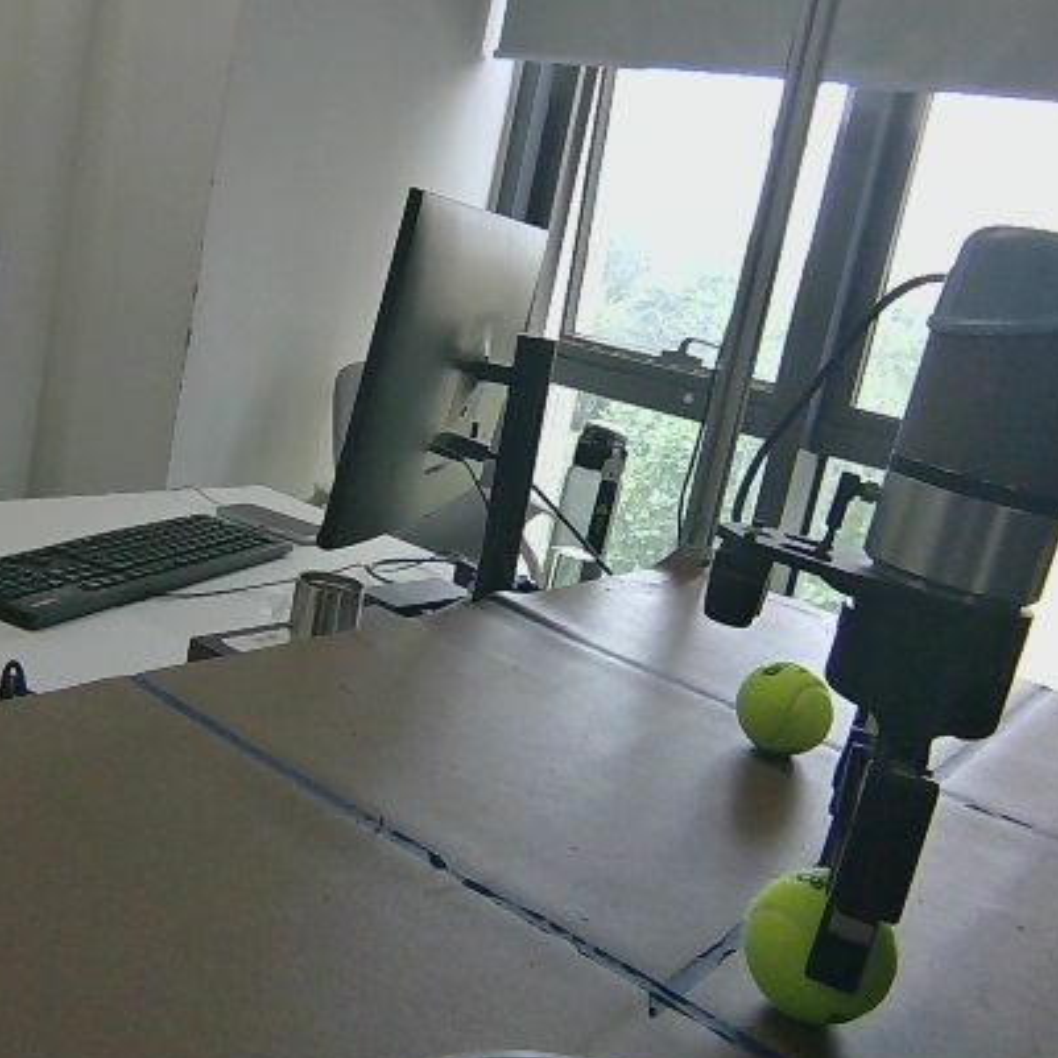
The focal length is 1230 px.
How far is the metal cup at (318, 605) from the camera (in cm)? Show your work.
Physical size ~ 5.6 cm
Edge pixels: (291, 605), (360, 605)
Apparent size = 360 - 291 = 69 px
Depth = focal length * physical size / apparent size = 1230 * 5.6 / 69 = 99.8 cm
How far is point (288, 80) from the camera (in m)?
2.498
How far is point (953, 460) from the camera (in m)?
0.498
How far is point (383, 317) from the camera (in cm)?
102.7
